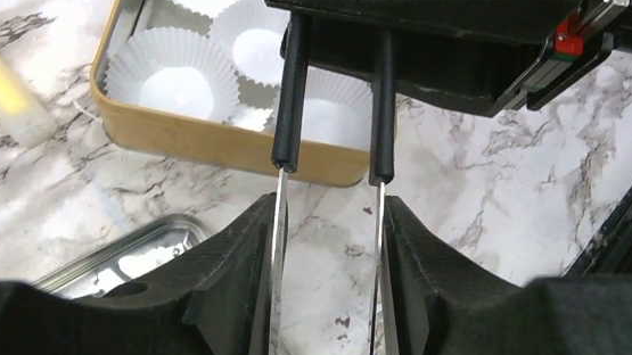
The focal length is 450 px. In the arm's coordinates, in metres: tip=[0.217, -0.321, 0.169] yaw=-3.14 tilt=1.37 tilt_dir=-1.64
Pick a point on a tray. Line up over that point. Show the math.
Tray: pixel (158, 132)
Going straight down, the gripper lands at: (330, 205)
Gap right in the image ≈ -0.073 m
Gap up in the image ≈ 0.077 m
Image right, in the arm's axes = (cos(yaw), sin(yaw)) = (cos(-3.14), sin(-3.14)) = (-1.000, -0.002)
Image up, in the arm's axes = (-sin(yaw), cos(yaw)) = (0.002, -1.000)
Move = gap right · image right + gap up · image up = -0.073 · (-1.000, -0.002) + 0.077 · (0.002, -1.000) = (0.073, -0.077) m
Target = tip + move = (0.217, -0.321) + (0.073, -0.077) = (0.290, -0.398) m
Length of the move = √(0.073² + (-0.077)²) = 0.106 m
Lined up already (within 0.02 m)? 0.106 ≥ 0.02, so no
